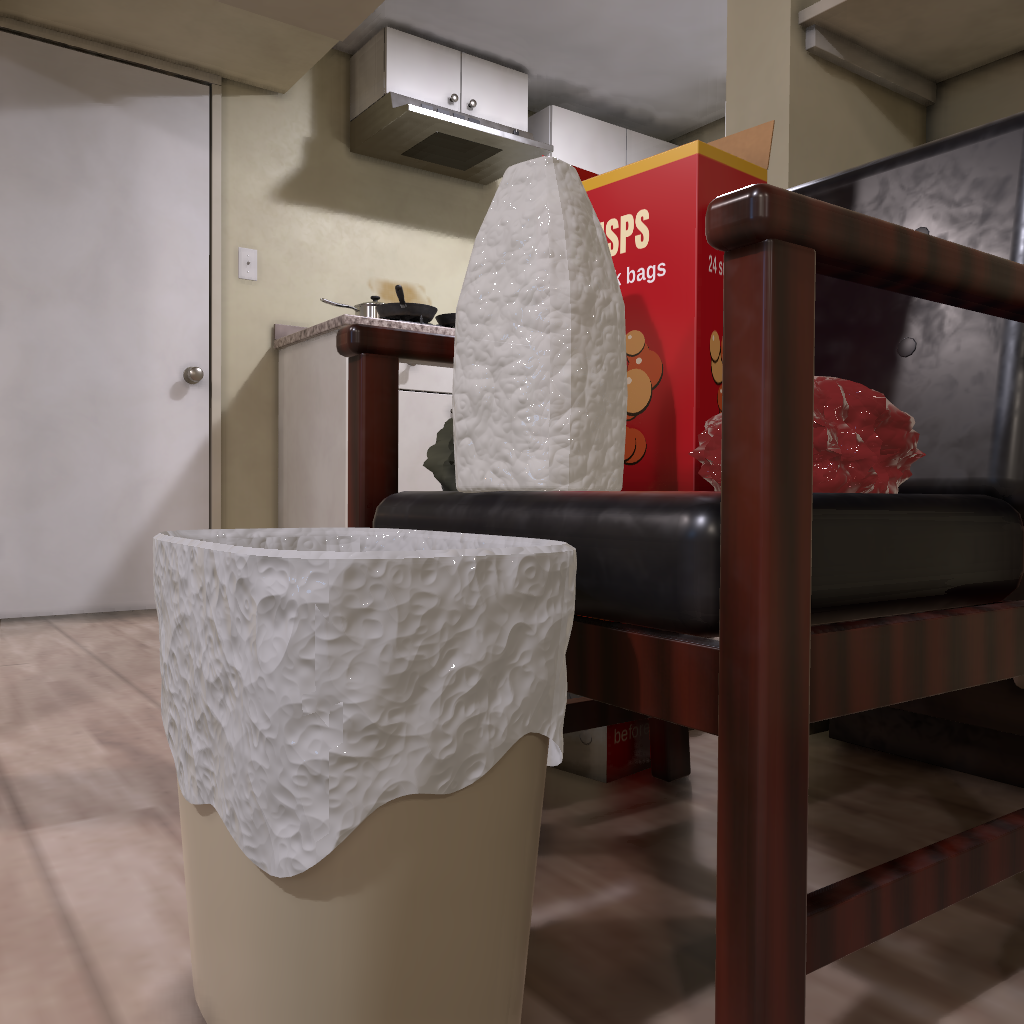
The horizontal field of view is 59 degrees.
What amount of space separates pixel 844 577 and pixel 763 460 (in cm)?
17.1

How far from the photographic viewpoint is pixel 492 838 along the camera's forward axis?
0.589 metres

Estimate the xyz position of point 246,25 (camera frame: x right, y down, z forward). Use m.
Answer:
(-0.858, -1.572, 2.908)

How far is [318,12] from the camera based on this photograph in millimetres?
2804

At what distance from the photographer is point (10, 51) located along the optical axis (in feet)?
9.420

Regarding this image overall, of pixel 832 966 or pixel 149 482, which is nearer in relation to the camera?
pixel 832 966

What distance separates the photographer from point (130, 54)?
307.7cm

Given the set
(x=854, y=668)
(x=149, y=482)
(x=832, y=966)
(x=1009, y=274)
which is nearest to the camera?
(x=854, y=668)

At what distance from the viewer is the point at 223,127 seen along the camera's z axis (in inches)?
129.05

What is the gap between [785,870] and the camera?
57.6 cm

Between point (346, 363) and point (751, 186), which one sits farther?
point (346, 363)

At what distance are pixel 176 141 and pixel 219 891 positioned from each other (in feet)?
10.285

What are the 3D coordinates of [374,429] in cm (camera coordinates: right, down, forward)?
(-15.7, -9.4, 103.1)

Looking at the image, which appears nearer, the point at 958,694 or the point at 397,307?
the point at 958,694

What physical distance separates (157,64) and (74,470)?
1.441m

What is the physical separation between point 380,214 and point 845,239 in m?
3.313

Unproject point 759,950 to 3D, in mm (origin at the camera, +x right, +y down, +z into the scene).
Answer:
(155, 275, 565)

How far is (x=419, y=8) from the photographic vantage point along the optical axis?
3.221 meters

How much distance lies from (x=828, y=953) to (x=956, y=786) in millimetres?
828

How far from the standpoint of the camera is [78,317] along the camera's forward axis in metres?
3.000

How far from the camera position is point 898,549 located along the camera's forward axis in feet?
2.355

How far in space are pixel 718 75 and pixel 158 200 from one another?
2280mm

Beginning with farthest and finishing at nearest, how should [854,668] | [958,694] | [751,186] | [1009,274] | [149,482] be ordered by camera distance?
[149,482], [958,694], [1009,274], [854,668], [751,186]
